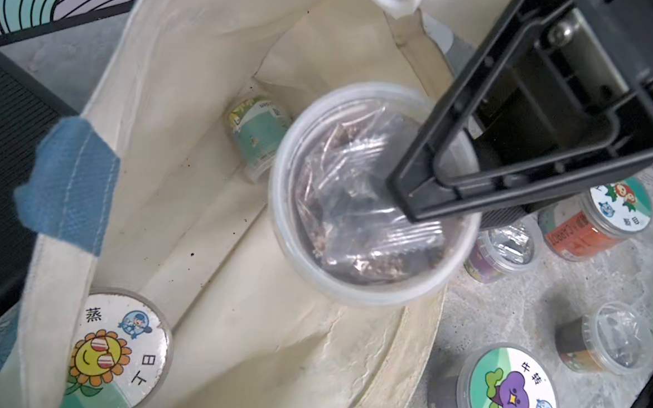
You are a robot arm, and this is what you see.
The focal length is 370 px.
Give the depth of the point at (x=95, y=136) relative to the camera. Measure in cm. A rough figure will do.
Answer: approx. 14 centimeters
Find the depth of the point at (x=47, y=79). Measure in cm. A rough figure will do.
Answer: approx. 47 centimeters
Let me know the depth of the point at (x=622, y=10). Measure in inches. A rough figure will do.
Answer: approx. 4 inches
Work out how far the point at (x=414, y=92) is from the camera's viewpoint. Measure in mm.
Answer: approx. 136 millimeters
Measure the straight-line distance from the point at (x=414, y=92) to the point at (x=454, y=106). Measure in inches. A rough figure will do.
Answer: approx. 1 inch
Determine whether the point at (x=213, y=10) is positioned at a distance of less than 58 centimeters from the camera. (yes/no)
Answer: yes
